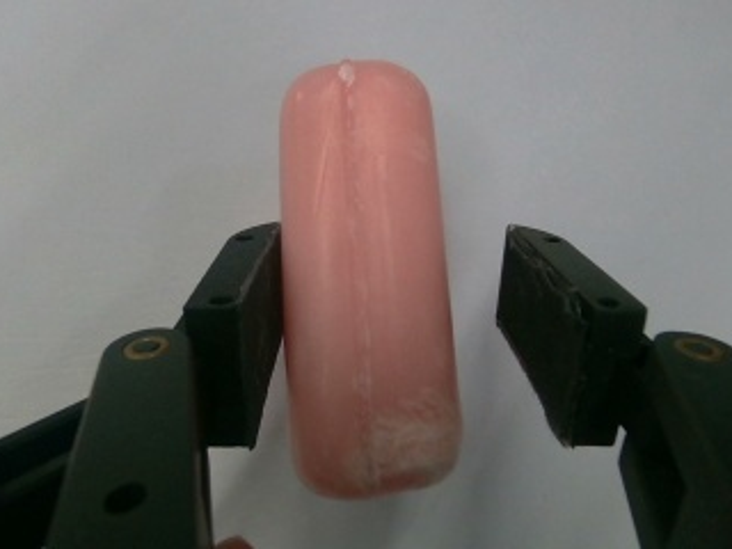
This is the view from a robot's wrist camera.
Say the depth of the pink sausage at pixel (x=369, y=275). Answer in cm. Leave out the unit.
8.4
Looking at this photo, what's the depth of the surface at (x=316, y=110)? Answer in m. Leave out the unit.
0.090
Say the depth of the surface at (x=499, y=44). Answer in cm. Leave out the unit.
15.7
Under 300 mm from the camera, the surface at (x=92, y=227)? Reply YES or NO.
YES.
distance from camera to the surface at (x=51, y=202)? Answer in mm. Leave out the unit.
135
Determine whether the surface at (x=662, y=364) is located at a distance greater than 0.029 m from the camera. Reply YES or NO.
YES.
